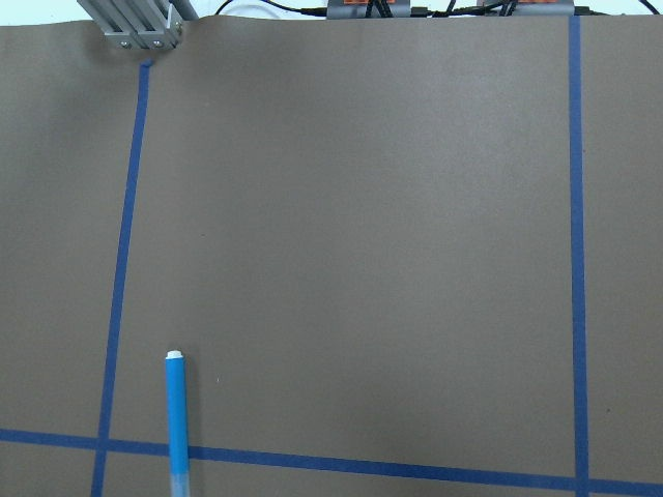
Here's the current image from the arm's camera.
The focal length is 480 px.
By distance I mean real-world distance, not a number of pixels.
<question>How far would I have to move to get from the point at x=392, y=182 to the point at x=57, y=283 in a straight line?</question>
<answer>Best guess: 0.321 m.</answer>
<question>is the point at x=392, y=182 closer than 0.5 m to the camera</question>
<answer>Yes.</answer>
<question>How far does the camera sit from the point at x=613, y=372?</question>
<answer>About 0.378 m from the camera.</answer>
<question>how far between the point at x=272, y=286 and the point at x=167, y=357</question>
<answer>0.107 m or so.</answer>
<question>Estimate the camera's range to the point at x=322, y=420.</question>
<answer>It's roughly 0.396 m from the lens.</answer>
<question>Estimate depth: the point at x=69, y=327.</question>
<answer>It's 0.432 m away.</answer>
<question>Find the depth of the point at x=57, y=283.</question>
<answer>Looks like 0.441 m.</answer>
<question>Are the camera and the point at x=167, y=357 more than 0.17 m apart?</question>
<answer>Yes.</answer>
